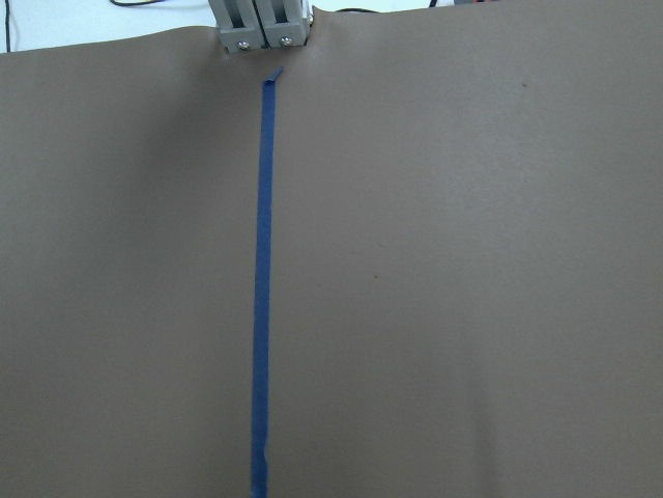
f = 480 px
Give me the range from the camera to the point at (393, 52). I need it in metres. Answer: The point at (393, 52) sits about 0.362 m away.
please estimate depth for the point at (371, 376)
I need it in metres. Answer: Maybe 0.285 m.
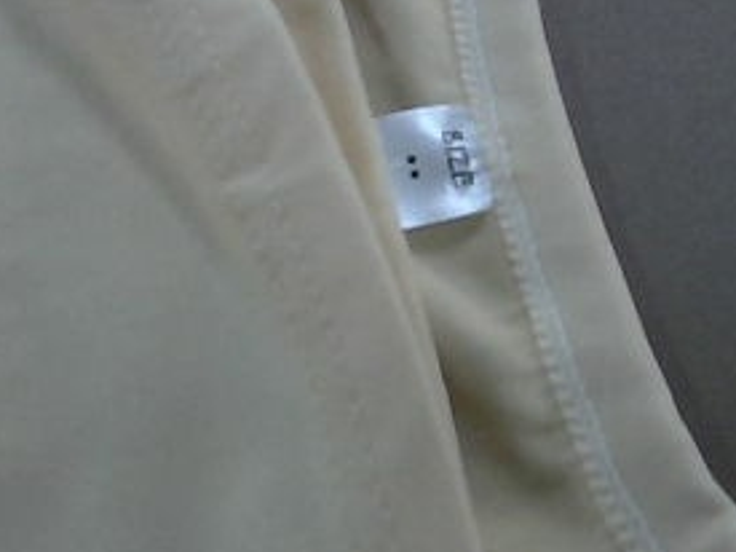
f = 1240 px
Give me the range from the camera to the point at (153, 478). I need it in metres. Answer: The point at (153, 478) sits about 0.188 m away.
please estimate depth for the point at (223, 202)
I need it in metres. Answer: Maybe 0.201 m.
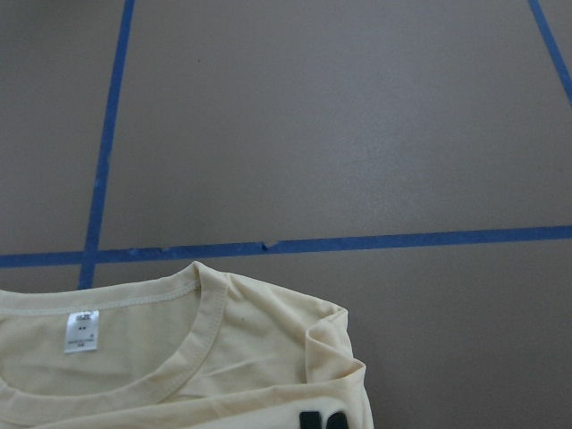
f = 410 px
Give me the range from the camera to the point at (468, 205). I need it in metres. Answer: The point at (468, 205) sits about 0.311 m away.
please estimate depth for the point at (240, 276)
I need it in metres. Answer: Maybe 0.285 m.
